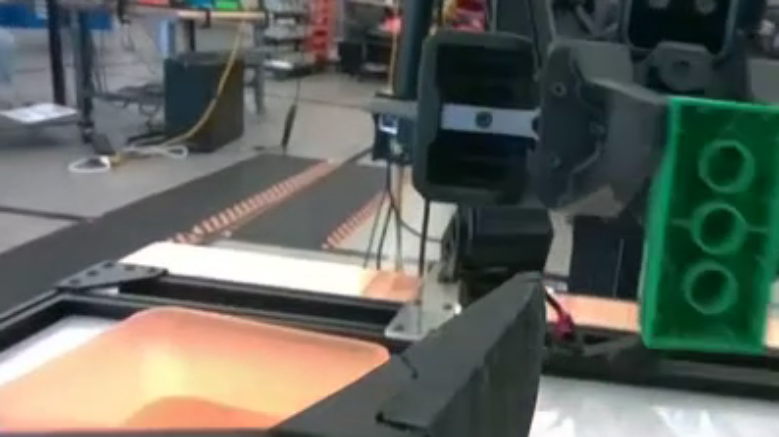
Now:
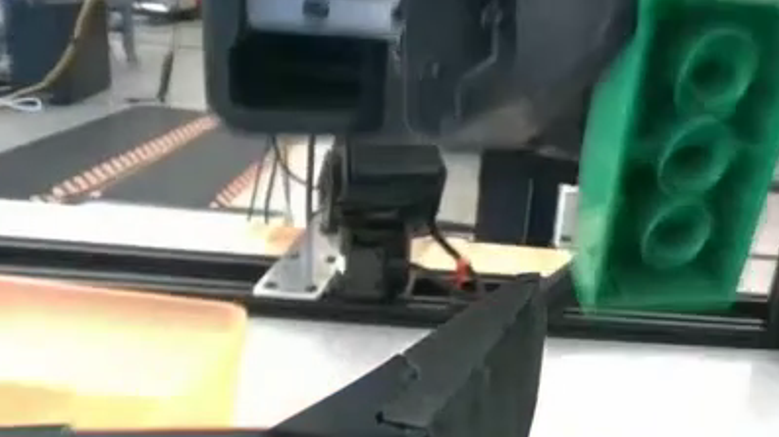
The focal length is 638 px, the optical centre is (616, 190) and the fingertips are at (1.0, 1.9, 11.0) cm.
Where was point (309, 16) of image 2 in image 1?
[478, 124]
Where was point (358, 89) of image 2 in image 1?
[507, 173]
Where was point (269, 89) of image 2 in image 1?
[450, 171]
